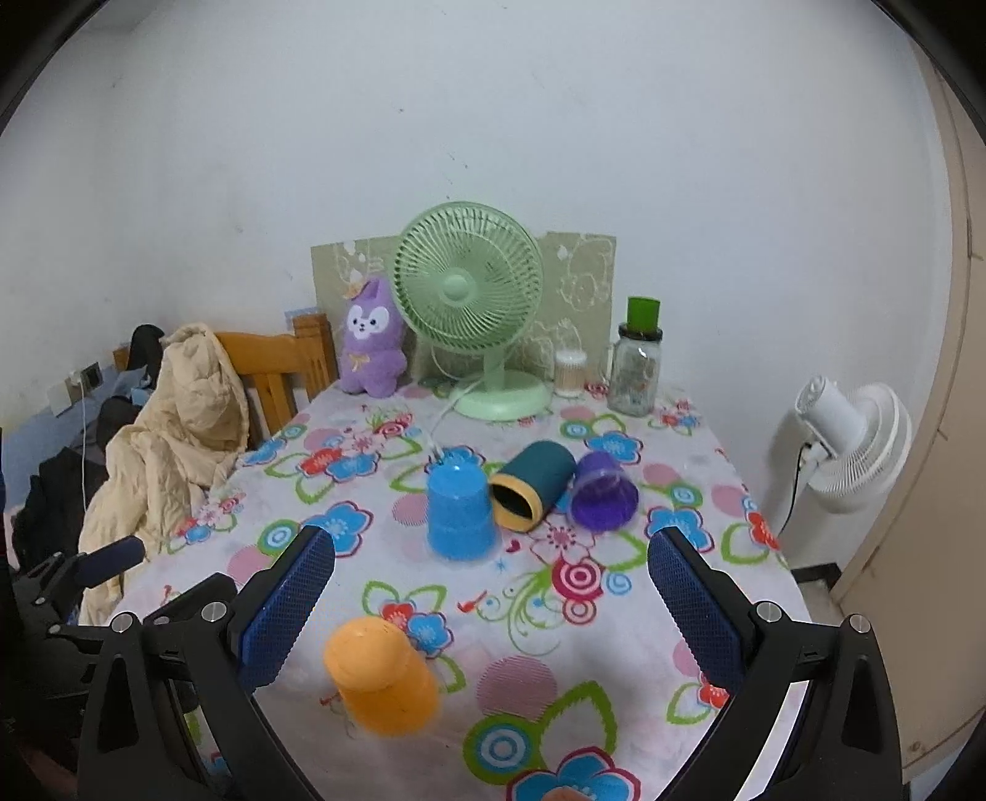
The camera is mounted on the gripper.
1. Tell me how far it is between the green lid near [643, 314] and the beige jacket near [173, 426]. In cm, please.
The actual distance between the green lid near [643, 314] and the beige jacket near [173, 426] is close to 97.7cm.
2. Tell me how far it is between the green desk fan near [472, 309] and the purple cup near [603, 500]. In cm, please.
The actual distance between the green desk fan near [472, 309] and the purple cup near [603, 500] is close to 28.8cm.
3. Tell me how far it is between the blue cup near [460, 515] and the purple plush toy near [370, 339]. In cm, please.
The actual distance between the blue cup near [460, 515] and the purple plush toy near [370, 339] is close to 43.9cm.
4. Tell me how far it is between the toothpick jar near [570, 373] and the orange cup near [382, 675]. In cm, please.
The actual distance between the toothpick jar near [570, 373] and the orange cup near [382, 675] is close to 56.4cm.
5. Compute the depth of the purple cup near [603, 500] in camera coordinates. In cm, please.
Looking through the camera, the purple cup near [603, 500] is about 39.5cm away.
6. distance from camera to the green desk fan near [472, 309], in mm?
The green desk fan near [472, 309] appears at a camera distance of 481mm.
